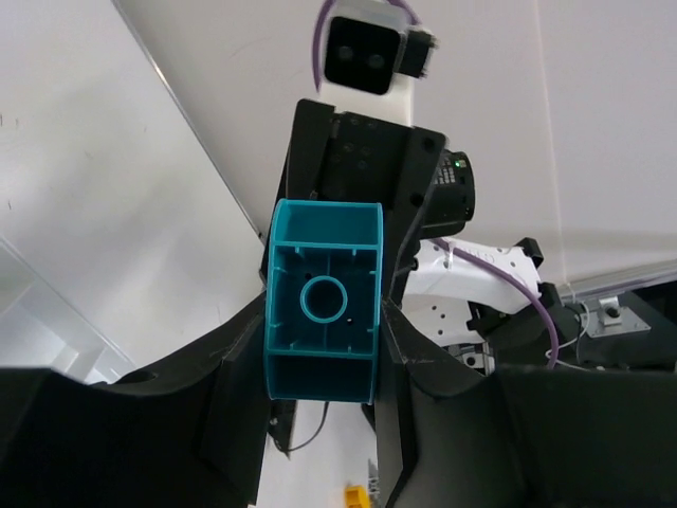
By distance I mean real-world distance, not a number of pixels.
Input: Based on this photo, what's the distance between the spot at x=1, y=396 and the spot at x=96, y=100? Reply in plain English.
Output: Somewhere around 54.9cm.
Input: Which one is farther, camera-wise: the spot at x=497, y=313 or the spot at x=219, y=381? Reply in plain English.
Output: The spot at x=497, y=313 sits farther back.
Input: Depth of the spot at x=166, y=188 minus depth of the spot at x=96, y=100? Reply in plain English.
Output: The spot at x=166, y=188 sits 8.1cm further back.
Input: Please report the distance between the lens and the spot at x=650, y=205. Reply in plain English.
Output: Depth: 75.8cm.
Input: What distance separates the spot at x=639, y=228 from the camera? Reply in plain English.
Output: About 78.8cm from the camera.
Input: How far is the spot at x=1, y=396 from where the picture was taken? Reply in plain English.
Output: 3.3cm from the camera.
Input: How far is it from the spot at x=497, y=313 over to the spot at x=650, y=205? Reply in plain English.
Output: About 49.0cm apart.
